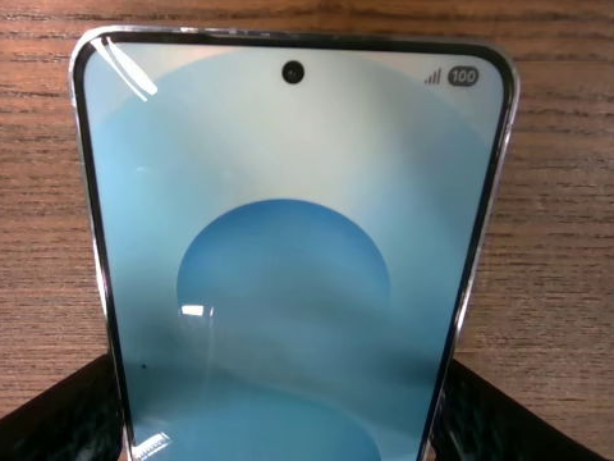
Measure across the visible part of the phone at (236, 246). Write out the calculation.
Physical size ≈ 7.2 cm
Edges: (93, 241), (477, 255)
Apparent size = √((477 - 93)² + (255 - 241)²) = 384 px
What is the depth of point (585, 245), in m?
0.086
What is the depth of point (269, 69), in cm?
6.6
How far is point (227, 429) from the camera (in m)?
0.090
